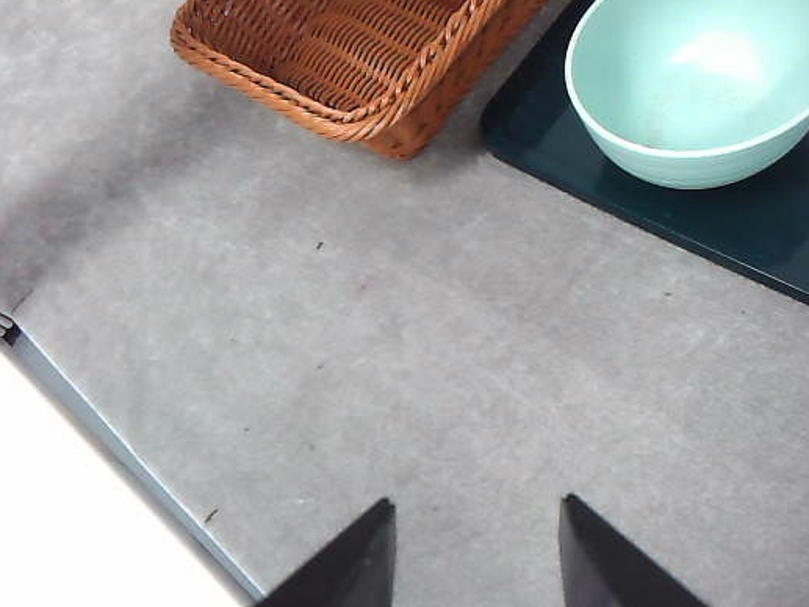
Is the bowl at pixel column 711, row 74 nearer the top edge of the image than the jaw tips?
Yes.

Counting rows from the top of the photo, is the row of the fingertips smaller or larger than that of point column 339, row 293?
The row number is larger for the fingertips.

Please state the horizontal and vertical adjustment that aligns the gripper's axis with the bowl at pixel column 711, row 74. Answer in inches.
Move 4.8 in right and 2.9 in up.

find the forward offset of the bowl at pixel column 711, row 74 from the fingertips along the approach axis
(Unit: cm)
About 28.8 cm, forward only.

